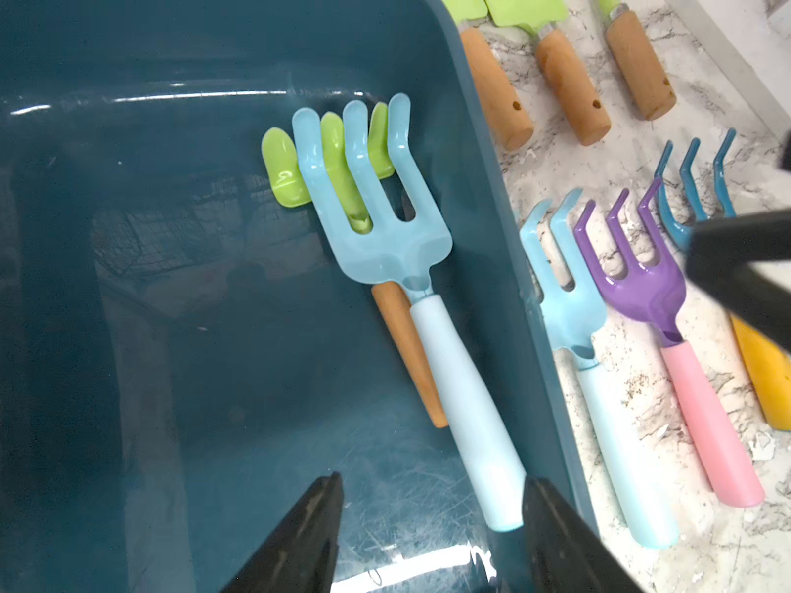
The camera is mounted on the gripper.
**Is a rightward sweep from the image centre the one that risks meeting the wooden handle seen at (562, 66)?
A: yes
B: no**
A: yes

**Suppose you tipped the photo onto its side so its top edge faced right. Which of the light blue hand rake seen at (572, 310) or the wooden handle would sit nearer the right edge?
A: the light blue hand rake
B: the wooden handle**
B: the wooden handle

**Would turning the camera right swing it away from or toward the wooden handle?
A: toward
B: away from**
A: toward

